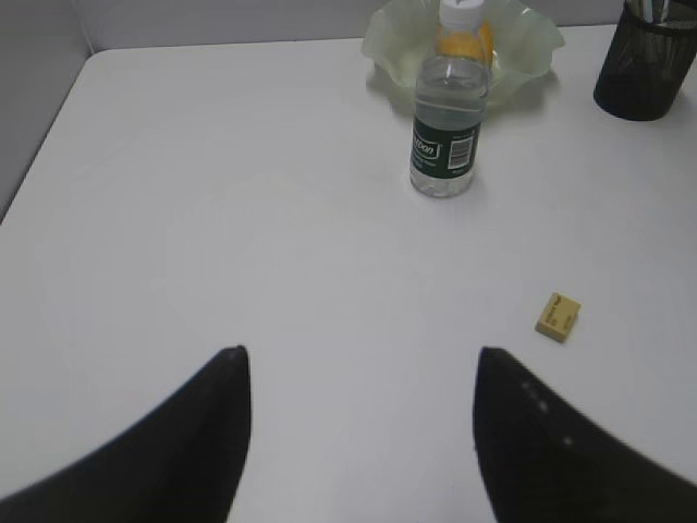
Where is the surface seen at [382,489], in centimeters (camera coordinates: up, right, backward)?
(-14.9, 2.0, -32.6)

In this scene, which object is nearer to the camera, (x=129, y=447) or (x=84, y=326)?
(x=129, y=447)

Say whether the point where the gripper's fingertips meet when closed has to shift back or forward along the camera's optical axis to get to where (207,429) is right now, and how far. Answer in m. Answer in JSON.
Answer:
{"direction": "back", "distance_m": 0.029}

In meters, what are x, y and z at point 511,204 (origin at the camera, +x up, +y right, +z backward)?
(0.034, 0.147, -0.485)

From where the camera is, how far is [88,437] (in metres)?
0.350

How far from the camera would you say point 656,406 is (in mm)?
356

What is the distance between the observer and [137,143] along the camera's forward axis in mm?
554

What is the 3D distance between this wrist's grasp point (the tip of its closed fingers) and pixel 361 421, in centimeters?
24.8

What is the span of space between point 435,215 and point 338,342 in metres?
0.154

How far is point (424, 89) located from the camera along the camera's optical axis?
42.5cm

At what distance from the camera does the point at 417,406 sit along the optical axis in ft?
1.179

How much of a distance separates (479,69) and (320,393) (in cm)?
27.0

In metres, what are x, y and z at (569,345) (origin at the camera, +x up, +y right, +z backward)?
(-0.075, 0.158, -0.388)

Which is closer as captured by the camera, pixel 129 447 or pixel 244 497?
pixel 129 447

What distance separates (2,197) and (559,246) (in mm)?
492

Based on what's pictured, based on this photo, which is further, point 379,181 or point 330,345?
point 379,181

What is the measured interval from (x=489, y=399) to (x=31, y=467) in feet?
1.122

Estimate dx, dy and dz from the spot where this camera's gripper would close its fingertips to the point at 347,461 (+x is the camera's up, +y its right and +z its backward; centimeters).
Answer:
(-10.2, -0.3, -21.7)

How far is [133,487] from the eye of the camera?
6.8cm

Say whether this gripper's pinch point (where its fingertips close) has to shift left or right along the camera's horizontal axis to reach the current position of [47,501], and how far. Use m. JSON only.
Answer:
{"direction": "left", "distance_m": 0.038}

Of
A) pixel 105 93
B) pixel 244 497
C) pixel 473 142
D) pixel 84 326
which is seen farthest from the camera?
pixel 105 93

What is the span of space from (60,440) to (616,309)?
1.313 ft

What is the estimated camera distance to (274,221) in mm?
476

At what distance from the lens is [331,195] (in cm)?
49.7

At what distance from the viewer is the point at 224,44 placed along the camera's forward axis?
683 mm

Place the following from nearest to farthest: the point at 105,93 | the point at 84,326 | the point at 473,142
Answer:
the point at 84,326, the point at 473,142, the point at 105,93

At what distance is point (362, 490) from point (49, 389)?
0.225 metres
